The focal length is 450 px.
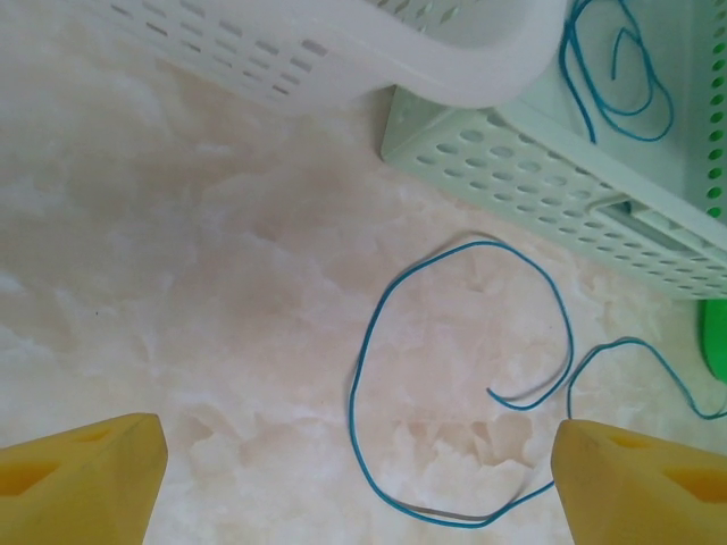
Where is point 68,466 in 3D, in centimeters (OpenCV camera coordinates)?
(-4.5, 3.0, 6.9)

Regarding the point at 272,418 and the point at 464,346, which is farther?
the point at 464,346

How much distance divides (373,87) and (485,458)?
17.6 centimetres

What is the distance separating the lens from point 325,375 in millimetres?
186

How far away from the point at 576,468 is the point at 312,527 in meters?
0.12

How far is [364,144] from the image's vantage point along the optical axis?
20.8 cm

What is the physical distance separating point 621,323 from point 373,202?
0.593 feet

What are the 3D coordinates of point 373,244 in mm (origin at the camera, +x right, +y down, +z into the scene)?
(8, -14, 203)

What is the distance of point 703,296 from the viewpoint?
268mm

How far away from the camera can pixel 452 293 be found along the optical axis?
0.721 ft

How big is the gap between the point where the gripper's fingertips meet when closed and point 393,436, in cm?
11.0

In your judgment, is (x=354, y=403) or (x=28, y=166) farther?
(x=354, y=403)

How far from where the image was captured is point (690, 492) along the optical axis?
68 mm

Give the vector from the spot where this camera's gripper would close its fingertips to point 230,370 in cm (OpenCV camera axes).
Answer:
(-4.9, 0.2, 7.6)

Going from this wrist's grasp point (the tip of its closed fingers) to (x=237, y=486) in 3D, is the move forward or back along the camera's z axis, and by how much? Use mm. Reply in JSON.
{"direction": "forward", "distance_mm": 72}

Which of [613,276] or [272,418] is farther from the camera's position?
[613,276]

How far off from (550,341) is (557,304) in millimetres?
21

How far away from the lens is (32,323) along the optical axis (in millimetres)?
144

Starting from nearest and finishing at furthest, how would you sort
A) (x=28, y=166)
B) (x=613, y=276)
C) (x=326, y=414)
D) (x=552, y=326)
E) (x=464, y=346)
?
(x=28, y=166)
(x=326, y=414)
(x=464, y=346)
(x=552, y=326)
(x=613, y=276)

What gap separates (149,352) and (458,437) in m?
0.14

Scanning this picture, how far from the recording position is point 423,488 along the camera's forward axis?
19.9 cm

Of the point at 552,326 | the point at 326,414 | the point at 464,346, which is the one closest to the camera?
the point at 326,414

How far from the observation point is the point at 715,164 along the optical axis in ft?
0.98

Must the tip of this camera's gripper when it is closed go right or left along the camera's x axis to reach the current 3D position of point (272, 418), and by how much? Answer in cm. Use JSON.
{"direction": "left", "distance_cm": 3.4}

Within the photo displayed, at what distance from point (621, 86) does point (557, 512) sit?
27.2 cm

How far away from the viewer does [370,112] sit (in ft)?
0.70

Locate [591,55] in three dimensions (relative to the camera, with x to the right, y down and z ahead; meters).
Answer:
(0.154, -0.145, 0.289)
